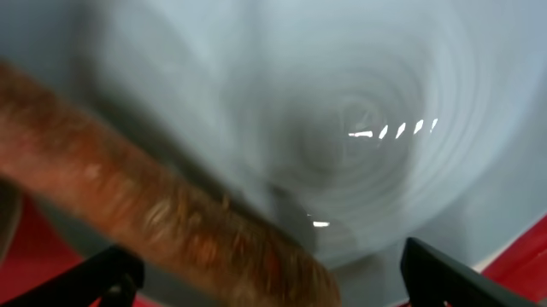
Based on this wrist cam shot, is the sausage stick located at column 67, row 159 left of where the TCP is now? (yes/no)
yes

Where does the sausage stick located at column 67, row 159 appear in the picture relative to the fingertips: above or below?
above

